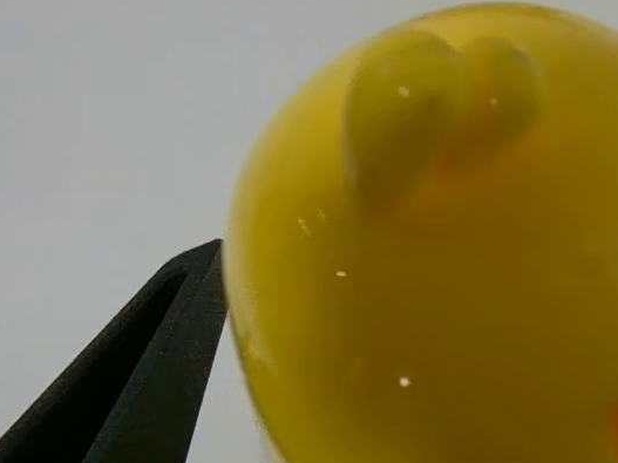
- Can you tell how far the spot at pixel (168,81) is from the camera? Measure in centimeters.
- Roughly 25.1cm.
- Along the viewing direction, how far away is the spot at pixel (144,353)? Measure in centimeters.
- Roughly 10.3cm.
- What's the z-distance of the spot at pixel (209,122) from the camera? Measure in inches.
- Roughly 9.4in.
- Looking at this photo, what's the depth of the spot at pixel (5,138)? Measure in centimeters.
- Roughly 25.3cm.
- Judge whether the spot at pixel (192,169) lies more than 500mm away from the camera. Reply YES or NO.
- NO.
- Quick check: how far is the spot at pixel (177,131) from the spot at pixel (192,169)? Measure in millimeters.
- Roughly 16mm.
